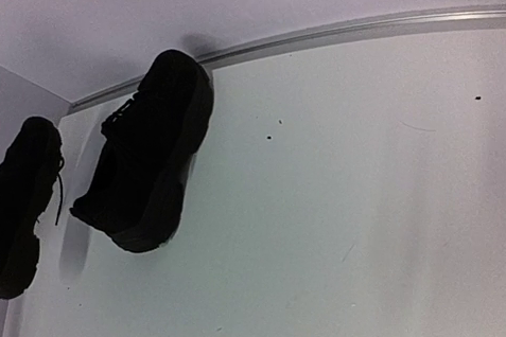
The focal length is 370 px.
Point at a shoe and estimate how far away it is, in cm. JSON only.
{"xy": [133, 200], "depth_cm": 39.6}
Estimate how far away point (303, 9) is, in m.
0.389
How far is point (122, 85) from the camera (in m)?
0.671
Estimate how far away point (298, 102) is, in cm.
37.9
